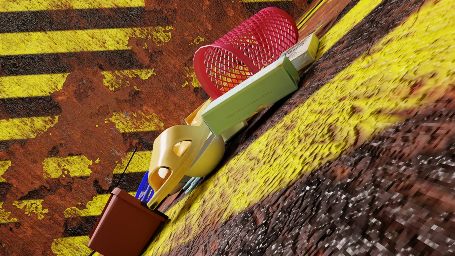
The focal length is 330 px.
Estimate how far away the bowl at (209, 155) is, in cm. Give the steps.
Opposite edges: (222, 136), (189, 176)
Real size parallel to the image plane ~ 9.9 cm
Size in the image = sqrt((222 - 189)**2 + (176 - 136)**2) = 52 px
Depth = focal length * real size / size in the image = 330 * 9.9 / 52 = 62.8 cm
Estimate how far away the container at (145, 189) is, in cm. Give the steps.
Opposite edges: (148, 170), (135, 197)
Real size parallel to the image plane ~ 9.1 cm
Size in the image = sqrt((148 - 135)**2 + (197 - 170)**2) = 30 px
Depth = focal length * real size / size in the image = 330 * 9.1 / 30 = 100.1 cm
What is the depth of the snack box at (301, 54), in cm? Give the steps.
Opposite edges: (280, 57), (315, 33)
Real size parallel to the image plane ~ 8.4 cm
Size in the image = sqrt((315 - 280)**2 + (57 - 33)**2) = 42 px
Depth = focal length * real size / size in the image = 330 * 8.4 / 42 = 66.0 cm
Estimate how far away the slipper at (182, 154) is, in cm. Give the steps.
Opposite edges: (210, 100), (150, 208)
Real size parallel to the image plane ~ 24.0 cm
Size in the image = sqrt((210 - 150)**2 + (208 - 100)**2) = 124 px
Depth = focal length * real size / size in the image = 330 * 24.0 / 124 = 63.9 cm
